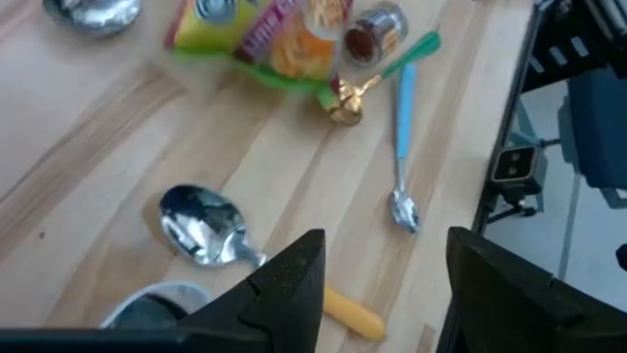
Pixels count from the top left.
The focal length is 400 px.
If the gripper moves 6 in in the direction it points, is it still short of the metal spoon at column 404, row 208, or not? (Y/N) Y
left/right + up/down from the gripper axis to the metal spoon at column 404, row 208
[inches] 1.3 to the right, then 3.3 down
